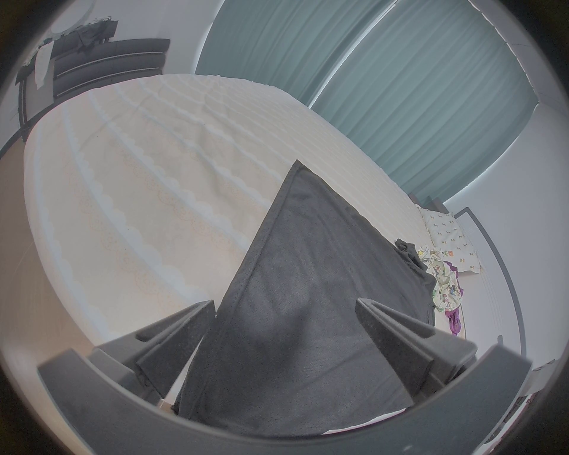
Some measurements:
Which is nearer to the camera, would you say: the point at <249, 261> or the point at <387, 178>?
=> Looks like the point at <249, 261>.
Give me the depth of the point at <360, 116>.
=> 114.0 centimetres or so.
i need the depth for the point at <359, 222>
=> 32.2 centimetres, roughly.
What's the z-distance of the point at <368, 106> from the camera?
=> Depth: 105.4 centimetres.
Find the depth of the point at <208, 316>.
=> That's 8.5 centimetres.
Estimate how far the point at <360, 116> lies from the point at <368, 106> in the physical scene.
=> That's roughly 11.8 centimetres.
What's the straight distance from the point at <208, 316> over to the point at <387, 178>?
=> 131.4 centimetres or so.
